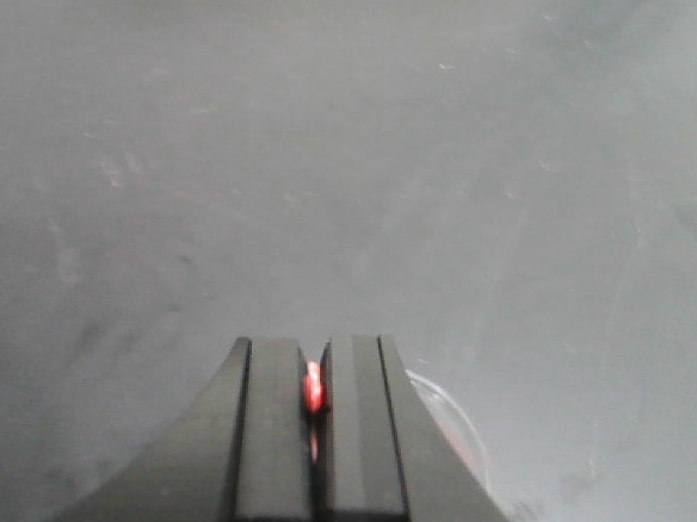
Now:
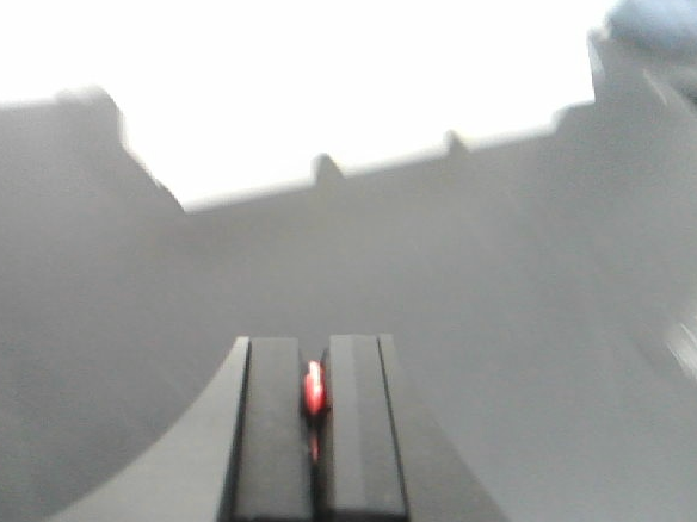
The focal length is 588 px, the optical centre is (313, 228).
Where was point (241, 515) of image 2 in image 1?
on the gripper
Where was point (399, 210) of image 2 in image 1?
out of view
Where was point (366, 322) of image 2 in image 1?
[362, 121]
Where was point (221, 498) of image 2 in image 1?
on the gripper
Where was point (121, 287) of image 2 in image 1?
[21, 24]
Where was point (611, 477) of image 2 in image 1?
[634, 330]
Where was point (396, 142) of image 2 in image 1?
out of view
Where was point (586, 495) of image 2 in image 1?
[606, 348]
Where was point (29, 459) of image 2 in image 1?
out of view
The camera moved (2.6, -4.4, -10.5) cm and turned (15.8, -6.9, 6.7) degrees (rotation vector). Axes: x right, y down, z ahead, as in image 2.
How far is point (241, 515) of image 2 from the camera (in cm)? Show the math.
Same point in image 1: it moves with the camera, so can't triangulate
Depth by eye ~ 7.7 cm
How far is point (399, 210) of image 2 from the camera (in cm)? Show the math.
Same point in image 1: out of view, so can't triangulate
Depth by eye ~ 54.8 cm
